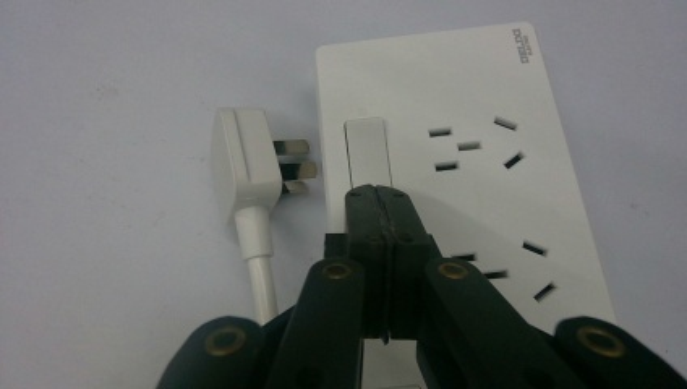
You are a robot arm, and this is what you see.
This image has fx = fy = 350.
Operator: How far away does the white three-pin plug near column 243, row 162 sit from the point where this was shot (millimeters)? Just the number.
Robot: 114
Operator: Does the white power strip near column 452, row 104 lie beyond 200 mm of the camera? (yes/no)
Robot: no
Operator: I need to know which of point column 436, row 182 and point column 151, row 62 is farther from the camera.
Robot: point column 151, row 62
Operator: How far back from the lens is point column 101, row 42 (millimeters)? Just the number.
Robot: 173
